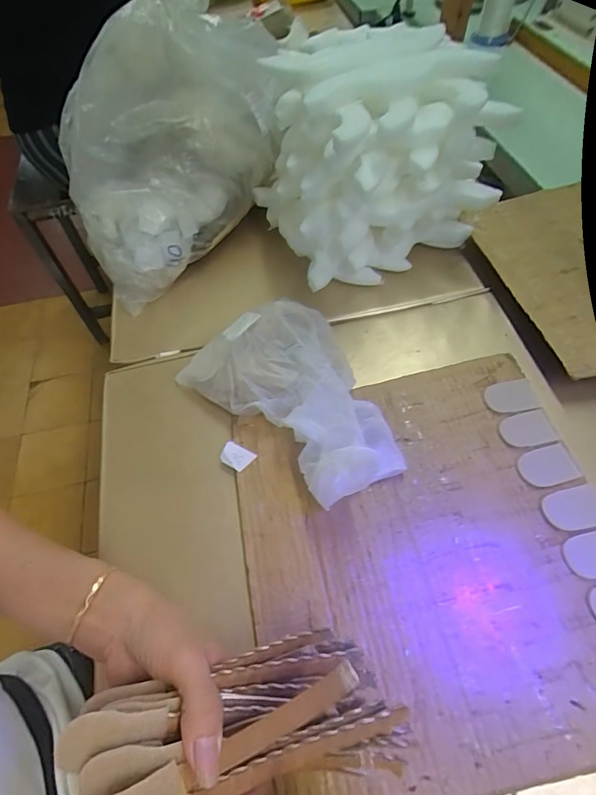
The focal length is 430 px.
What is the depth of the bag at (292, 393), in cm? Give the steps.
Endpoints: (231, 324), (403, 472)
True size ≈ 20.9 cm
Size in pixels = √((403 - 231)² + (472 - 324)²) = 227 px
Distance = focal length · true size / size in pixels = 430 · 20.9 / 227 = 39.6 cm
